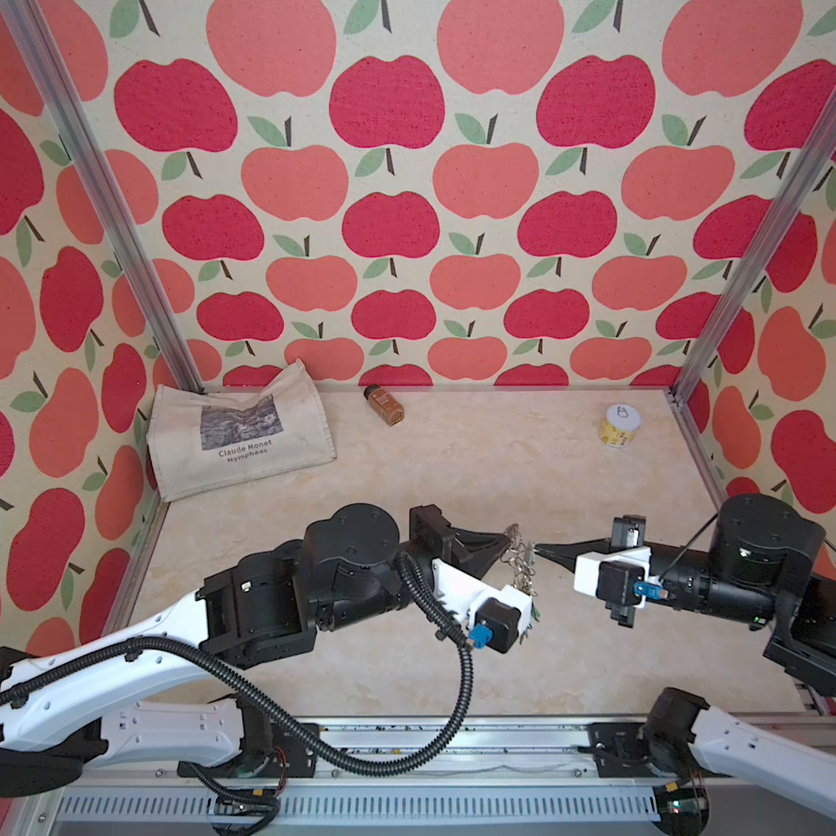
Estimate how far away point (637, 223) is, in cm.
97.6
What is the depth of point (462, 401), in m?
1.223
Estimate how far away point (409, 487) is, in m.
1.069
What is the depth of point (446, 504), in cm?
103.9
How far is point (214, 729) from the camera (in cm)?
60.4
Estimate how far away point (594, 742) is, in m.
0.752
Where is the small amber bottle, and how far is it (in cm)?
(384, 404), 116.1 cm
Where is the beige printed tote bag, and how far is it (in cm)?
(200, 443), 103.3 cm
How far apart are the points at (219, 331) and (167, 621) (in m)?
0.876
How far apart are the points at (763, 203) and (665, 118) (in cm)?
25.9
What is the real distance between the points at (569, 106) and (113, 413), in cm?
95.6
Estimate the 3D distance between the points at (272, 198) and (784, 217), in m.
0.926
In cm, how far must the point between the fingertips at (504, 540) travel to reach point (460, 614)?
13.0
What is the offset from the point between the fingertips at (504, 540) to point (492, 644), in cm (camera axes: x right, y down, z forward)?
-3.3, 5.8, -12.8
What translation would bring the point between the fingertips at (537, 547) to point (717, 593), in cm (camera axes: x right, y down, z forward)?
13.3, 1.9, -9.6
